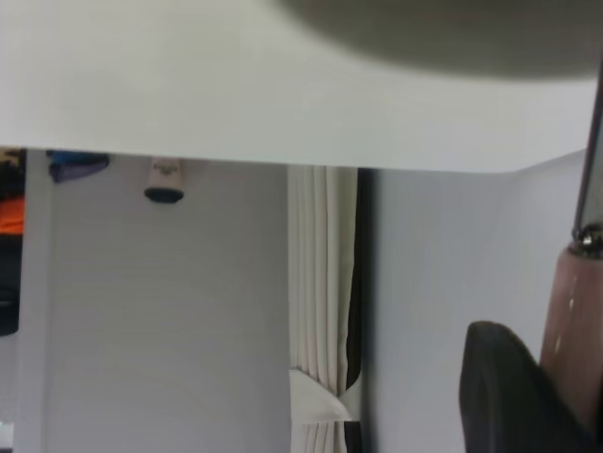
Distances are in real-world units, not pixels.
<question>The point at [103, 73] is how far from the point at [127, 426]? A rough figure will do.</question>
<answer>Approximately 102 centimeters.</answer>
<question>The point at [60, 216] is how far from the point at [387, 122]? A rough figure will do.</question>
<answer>Approximately 99 centimeters.</answer>
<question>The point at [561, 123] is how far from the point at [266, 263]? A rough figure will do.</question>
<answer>Approximately 94 centimeters.</answer>
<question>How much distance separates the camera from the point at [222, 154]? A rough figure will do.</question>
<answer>I'd say 50 centimeters.</answer>
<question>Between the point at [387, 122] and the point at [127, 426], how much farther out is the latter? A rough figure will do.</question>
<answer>About 81 centimeters.</answer>
